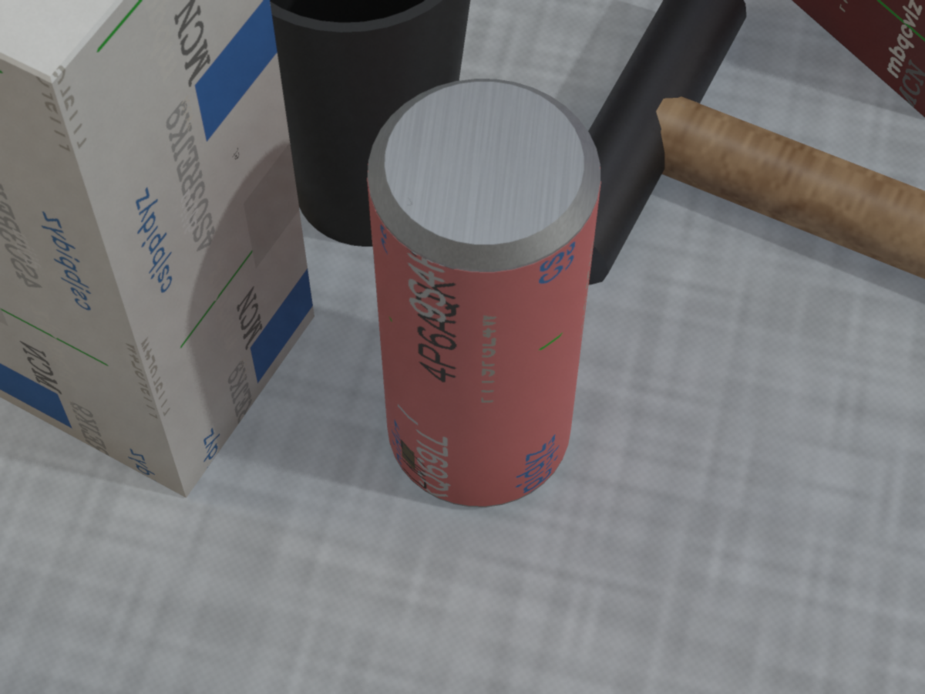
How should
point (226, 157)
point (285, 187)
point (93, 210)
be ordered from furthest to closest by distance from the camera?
point (285, 187)
point (226, 157)
point (93, 210)

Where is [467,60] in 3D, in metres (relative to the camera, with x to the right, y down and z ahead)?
(0.002, -0.094, 0.580)

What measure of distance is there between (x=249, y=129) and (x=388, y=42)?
45 millimetres

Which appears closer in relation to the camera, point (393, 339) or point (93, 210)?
point (93, 210)

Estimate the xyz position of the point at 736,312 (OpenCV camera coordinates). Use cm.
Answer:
(8.3, -1.0, 53.2)

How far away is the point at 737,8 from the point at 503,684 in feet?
0.76

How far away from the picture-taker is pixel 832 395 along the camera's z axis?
1.700ft

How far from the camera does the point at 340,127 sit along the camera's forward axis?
481mm

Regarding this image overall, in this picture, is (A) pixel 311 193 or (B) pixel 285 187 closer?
(B) pixel 285 187

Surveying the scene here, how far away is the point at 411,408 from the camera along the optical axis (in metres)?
0.46

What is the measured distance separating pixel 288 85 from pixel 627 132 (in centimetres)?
11.5

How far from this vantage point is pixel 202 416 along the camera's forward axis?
48.4 centimetres

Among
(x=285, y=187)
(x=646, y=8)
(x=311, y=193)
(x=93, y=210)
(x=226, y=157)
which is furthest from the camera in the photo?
(x=646, y=8)

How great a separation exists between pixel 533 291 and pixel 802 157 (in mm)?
163

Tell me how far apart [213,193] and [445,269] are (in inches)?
2.76

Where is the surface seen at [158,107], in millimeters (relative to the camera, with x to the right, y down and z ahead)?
(-66, -52, 380)

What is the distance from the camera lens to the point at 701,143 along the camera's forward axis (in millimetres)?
534

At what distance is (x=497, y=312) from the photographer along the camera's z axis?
0.40 metres

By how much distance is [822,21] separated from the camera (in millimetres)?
584

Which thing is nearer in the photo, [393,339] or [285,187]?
[393,339]

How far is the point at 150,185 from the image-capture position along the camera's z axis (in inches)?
15.47

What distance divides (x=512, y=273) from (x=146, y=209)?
84mm

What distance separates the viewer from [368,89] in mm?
463
